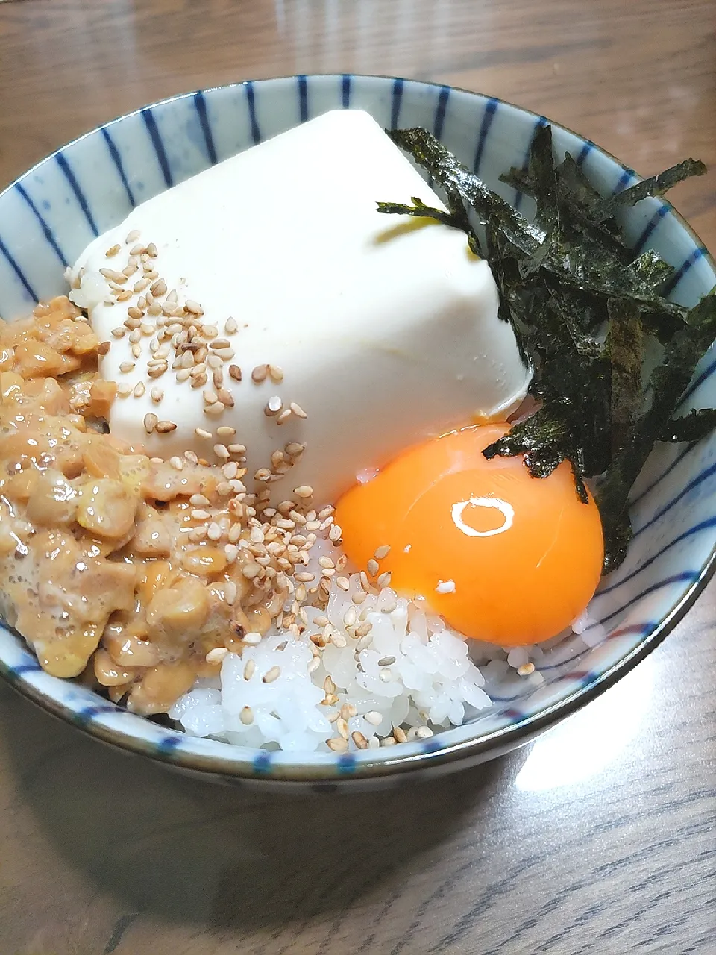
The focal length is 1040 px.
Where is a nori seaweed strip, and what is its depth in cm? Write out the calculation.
Pixel: (626, 365)
Edges: (616, 452), (626, 301)
Apparent size = √((626 − 616)² + (452 − 301)²) = 151 px
True size ≈ 2.5 cm
Depth = focal length × true size / apparent size = 1040 × 2.5 / 151 = 17.2 cm
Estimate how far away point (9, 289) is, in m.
0.189
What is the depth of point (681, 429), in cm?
17.0
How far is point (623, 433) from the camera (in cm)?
17.4
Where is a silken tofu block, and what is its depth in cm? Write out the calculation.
Pixel: (298, 312)
Edges: (72, 293), (512, 331)
Apparent size = √((512 − 72)² + (331 − 293)²) = 442 px
True size ≈ 7.3 cm
Depth = focal length × true size / apparent size = 1040 × 7.3 / 442 = 17.2 cm
